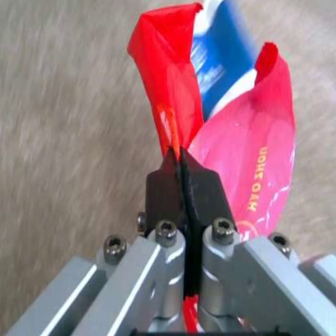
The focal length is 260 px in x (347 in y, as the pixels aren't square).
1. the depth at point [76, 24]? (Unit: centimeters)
Roughly 24.1 cm from the viewpoint.
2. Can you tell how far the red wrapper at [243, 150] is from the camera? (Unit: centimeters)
Roughly 15.3 cm.
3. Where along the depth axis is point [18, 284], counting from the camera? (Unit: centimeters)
Close to 12.3 cm.
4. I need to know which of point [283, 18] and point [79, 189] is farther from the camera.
Point [283, 18] is deeper.
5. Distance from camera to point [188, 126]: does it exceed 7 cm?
yes
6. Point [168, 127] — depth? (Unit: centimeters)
Approximately 14.4 cm.
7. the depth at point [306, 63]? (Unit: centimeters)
Close to 43.9 cm.
